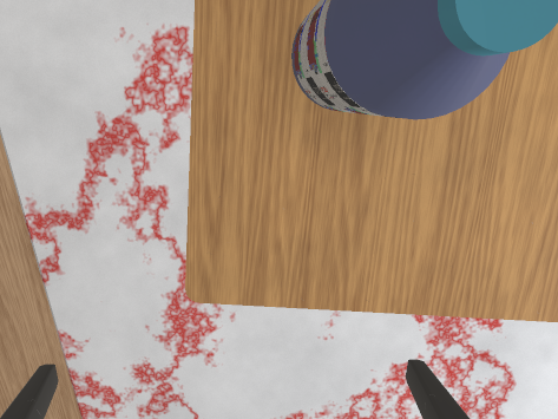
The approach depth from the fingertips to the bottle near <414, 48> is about 9.9 centimetres.
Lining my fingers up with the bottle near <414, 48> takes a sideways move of 6.0 centimetres right.
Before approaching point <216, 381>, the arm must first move 1.0 centimetres left and 19.9 centimetres down.
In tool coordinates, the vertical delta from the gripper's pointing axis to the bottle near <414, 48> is 5.4 centimetres up.
